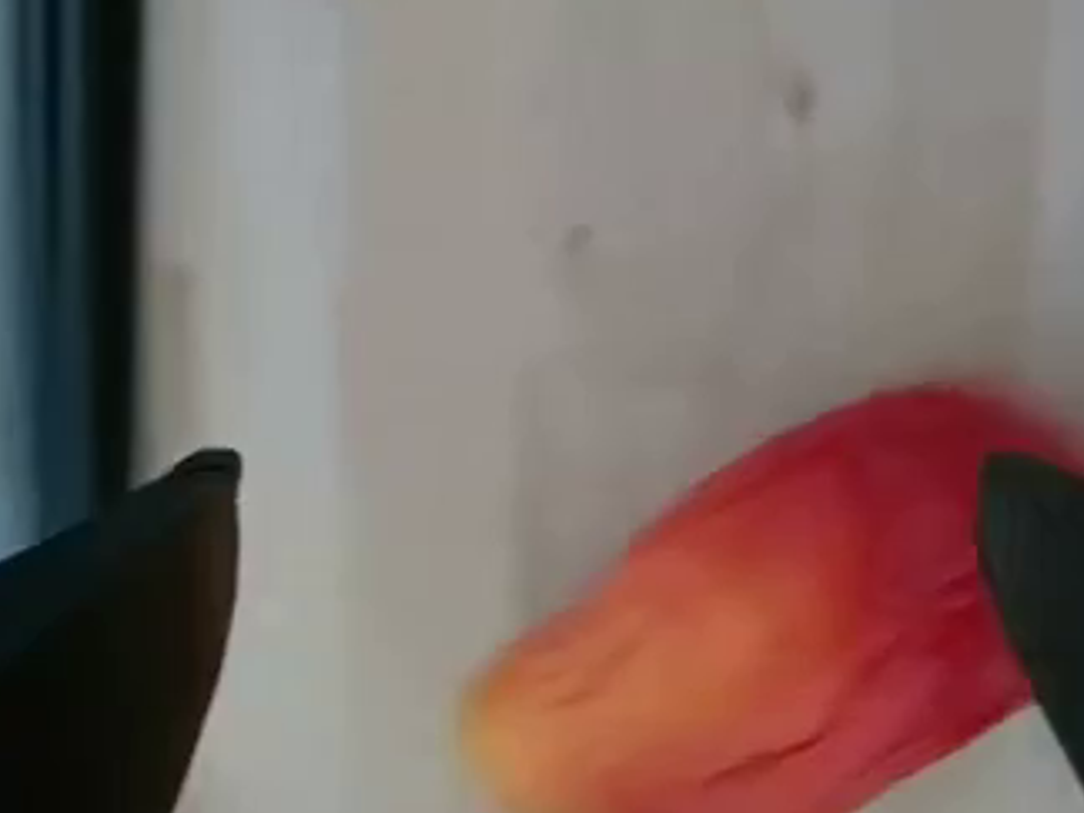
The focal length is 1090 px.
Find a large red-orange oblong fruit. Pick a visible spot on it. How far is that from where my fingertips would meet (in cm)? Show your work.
Where the fingertips would meet: at (604, 492), depth ≈ 11.0 cm
Large red-orange oblong fruit: at (774, 664), depth ≈ 15.5 cm
Ahead = object depth − fingertip depth = 15.5 − 11.0 = 4.5 cm
Right of the fingertips ≈ 2.9 cm
Down from the fingertips ≈ 3.3 cm
Straight-line distance = √(ahead² + right² + down²) = √(4.5² + 2.9² + 3.3²) = 6.3 cm
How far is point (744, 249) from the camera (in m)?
0.200
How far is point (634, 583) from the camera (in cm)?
17.1
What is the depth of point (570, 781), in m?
0.175
